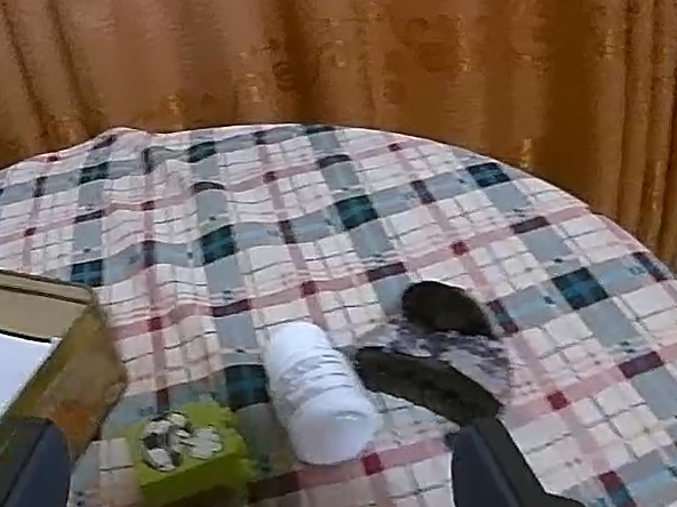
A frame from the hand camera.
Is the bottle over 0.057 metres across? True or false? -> false
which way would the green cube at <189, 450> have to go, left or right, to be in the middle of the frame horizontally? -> right
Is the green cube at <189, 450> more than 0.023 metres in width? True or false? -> true
